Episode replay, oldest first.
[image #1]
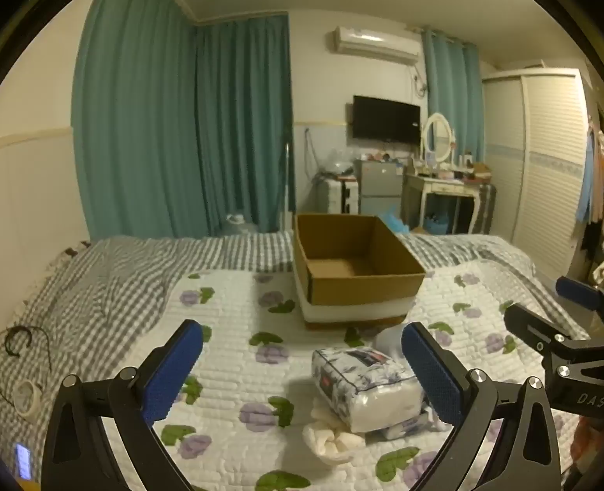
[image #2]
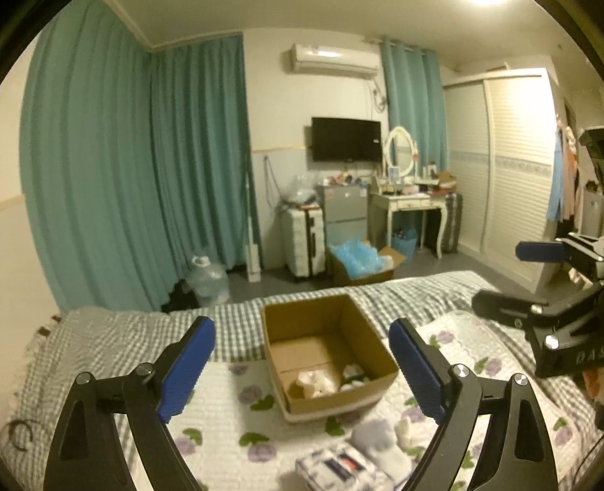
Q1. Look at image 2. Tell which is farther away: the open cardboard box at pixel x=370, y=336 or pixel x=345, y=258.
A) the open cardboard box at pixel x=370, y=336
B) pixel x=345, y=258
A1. B)

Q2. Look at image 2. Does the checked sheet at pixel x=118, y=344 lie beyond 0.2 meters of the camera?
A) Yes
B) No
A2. A)

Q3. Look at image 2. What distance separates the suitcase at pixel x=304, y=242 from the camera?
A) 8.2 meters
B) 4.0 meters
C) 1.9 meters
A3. C)

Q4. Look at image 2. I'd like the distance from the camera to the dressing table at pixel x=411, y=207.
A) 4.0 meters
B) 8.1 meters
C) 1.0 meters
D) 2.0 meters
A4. D)

